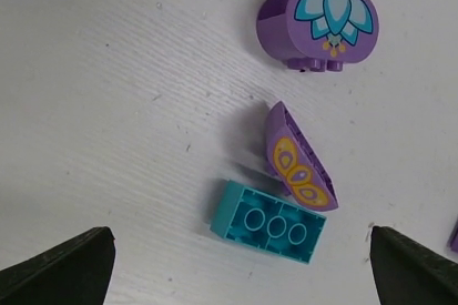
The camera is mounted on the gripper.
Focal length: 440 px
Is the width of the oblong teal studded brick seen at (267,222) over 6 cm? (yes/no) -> No.
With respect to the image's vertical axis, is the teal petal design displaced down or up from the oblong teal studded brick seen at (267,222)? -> Up.
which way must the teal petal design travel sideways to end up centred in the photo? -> Left.
